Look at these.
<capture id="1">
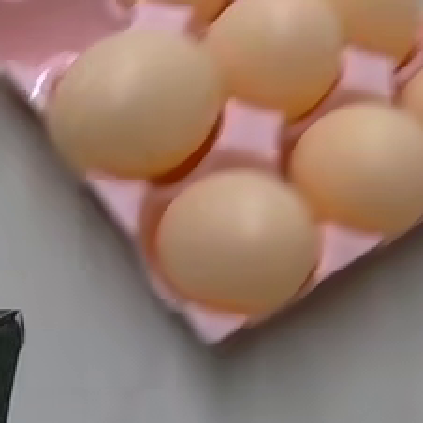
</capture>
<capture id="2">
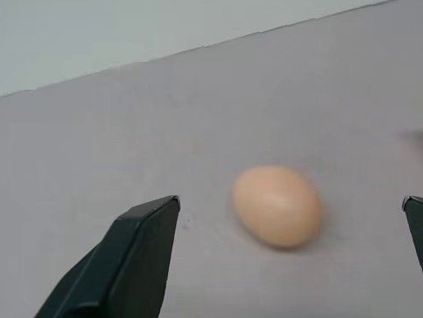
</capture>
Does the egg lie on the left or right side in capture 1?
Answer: Left
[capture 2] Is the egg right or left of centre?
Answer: Right
